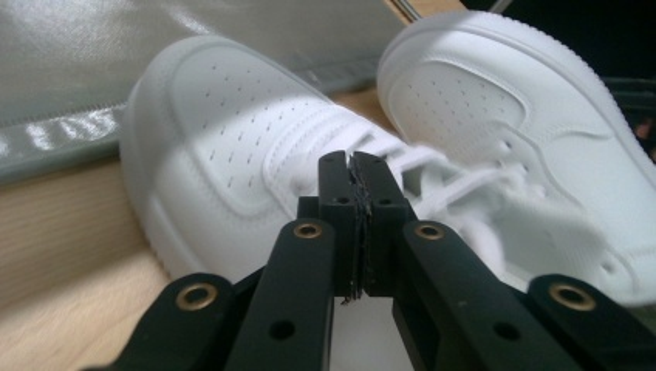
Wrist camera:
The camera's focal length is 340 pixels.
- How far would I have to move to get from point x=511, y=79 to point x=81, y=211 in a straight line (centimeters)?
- 22.8 cm
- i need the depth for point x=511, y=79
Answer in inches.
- 7.4 in
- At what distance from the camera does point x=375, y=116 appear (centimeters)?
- 26.5 cm
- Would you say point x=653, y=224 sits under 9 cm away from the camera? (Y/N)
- N
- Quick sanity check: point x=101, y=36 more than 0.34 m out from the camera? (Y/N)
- N
